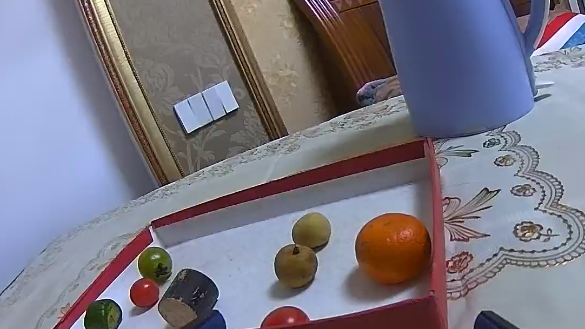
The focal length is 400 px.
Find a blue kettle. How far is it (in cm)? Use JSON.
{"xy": [461, 53], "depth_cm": 37.4}
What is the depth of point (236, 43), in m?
1.072
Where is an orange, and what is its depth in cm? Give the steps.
Pixel: (392, 248)
Edges: (393, 213), (393, 283)
Span in the image = 283 - 213 = 70 px
True span: about 4.0 cm
Distance = focal length * true span / span in the image = 400 * 4.0 / 70 = 22.9 cm
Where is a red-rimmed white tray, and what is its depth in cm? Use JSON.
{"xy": [230, 238], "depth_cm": 38.0}
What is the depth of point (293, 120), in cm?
126.7
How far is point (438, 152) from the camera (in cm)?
38.8
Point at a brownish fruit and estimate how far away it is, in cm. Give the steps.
Pixel: (296, 265)
Edges: (274, 266), (317, 266)
Span in the image = 317 - 274 = 43 px
True span: about 2.8 cm
Distance = focal length * true span / span in the image = 400 * 2.8 / 43 = 26.0 cm
